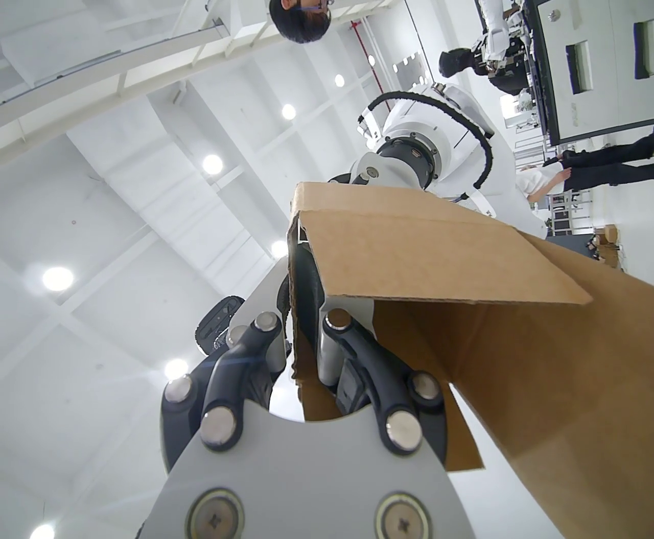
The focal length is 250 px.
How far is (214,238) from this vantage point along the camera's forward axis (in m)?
3.902

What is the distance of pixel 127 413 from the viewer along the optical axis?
3396 millimetres

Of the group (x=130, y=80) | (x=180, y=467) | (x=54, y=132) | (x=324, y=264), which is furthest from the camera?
(x=130, y=80)

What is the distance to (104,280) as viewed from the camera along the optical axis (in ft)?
10.758

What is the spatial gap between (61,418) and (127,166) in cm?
348.5

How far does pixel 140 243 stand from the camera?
3.523 metres

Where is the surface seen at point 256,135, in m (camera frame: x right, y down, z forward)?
(-1.119, -2.423, 4.526)

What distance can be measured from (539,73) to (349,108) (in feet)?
21.399

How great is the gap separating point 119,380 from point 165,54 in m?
5.151

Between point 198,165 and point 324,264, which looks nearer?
point 324,264

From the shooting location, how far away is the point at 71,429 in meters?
3.028

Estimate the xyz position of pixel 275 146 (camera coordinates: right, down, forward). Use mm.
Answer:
(-784, -2278, 4700)

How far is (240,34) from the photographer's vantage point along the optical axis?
4.507 meters

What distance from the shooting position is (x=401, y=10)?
5261mm

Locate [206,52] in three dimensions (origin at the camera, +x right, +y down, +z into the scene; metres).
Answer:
(-2.026, -3.959, 4.316)

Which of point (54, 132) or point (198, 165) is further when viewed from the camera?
point (198, 165)

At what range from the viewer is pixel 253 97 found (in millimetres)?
4565

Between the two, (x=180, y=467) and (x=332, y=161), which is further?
(x=332, y=161)

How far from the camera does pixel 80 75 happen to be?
309.5 centimetres

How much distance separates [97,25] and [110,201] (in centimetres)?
319.0

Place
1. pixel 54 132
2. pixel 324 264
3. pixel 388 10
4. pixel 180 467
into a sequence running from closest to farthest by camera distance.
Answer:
pixel 180 467 → pixel 324 264 → pixel 54 132 → pixel 388 10

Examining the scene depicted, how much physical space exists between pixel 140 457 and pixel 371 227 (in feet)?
16.832

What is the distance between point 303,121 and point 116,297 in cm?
469.6
